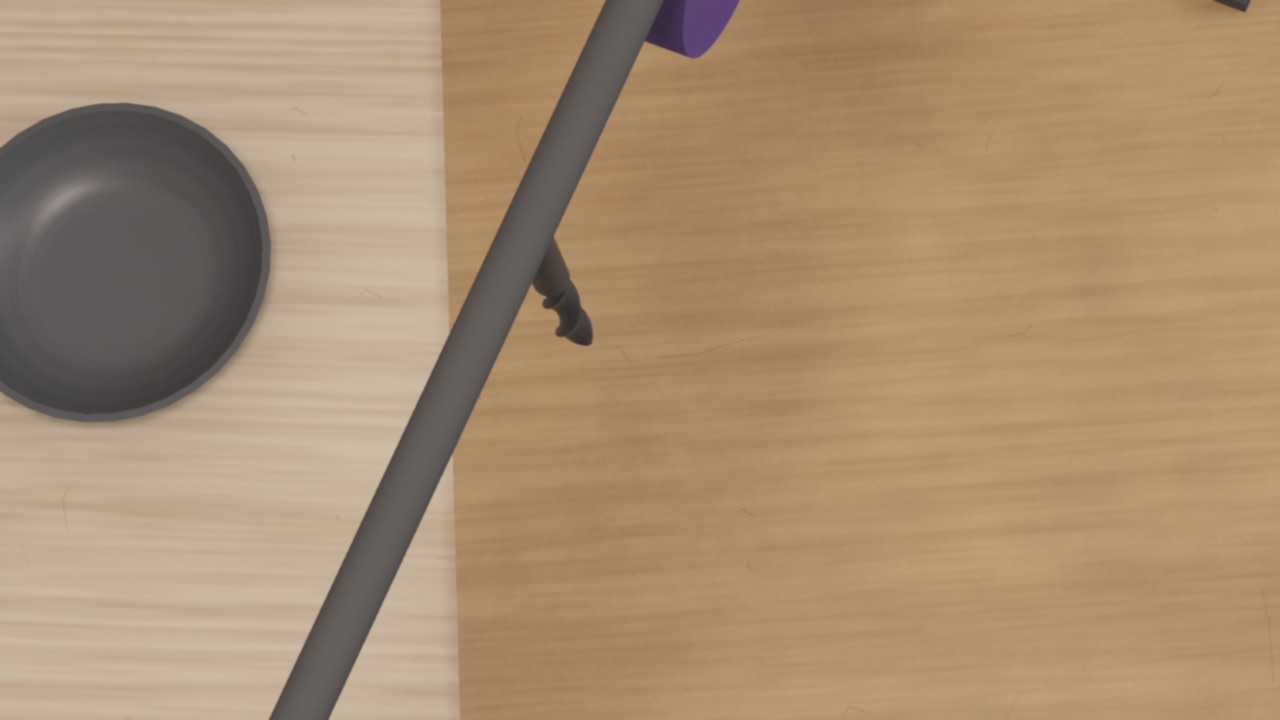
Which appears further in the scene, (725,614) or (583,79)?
(725,614)

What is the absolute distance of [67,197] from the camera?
1.802 m

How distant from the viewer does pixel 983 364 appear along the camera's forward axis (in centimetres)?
174.7

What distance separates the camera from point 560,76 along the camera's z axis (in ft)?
5.893

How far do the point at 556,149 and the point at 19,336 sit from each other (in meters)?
0.537

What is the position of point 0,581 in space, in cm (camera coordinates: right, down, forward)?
(-22.4, 7.8, 176.9)

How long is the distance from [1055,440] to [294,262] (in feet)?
0.912

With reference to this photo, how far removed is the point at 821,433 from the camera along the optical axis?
1.747m

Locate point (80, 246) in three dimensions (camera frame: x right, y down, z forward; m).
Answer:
(-0.199, -0.040, 1.797)

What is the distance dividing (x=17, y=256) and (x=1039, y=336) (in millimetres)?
364

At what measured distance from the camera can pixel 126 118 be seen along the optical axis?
1791mm

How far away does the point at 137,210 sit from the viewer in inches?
70.82

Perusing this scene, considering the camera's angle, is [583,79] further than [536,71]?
No

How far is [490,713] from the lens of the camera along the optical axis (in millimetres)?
1732

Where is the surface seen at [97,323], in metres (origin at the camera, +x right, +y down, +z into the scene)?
(-0.192, -0.013, 1.788)

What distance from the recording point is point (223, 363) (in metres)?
1.757

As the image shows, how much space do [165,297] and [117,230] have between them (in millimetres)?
31

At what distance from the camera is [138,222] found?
179.7 centimetres

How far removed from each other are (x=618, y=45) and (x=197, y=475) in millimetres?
513

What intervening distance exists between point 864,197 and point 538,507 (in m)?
0.158
